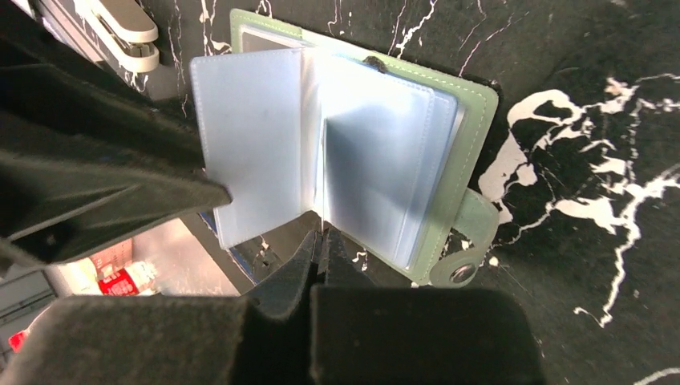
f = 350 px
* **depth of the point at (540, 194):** 127 mm
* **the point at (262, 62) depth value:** 147 mm
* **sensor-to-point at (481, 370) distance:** 29 mm
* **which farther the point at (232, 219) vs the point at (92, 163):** the point at (232, 219)
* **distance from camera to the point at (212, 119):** 141 mm
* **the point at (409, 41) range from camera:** 139 mm
